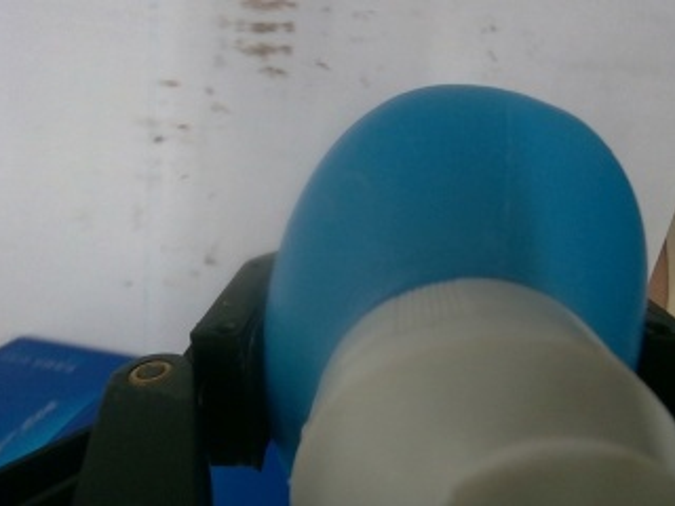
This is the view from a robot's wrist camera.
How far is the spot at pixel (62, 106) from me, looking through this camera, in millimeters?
263

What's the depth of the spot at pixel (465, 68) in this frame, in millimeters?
225

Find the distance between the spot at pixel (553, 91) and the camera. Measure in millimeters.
222

